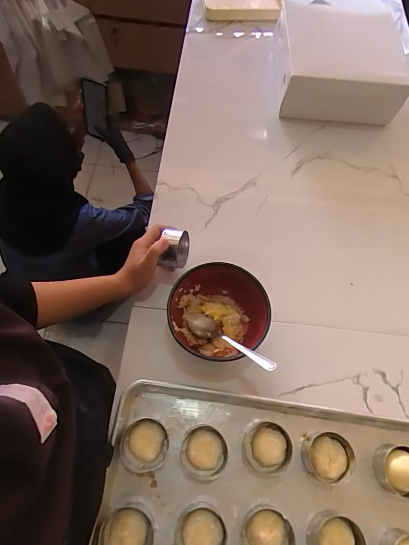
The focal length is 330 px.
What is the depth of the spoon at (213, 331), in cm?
46.9
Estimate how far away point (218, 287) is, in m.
0.46
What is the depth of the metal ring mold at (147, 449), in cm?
44.4
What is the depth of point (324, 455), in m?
0.44
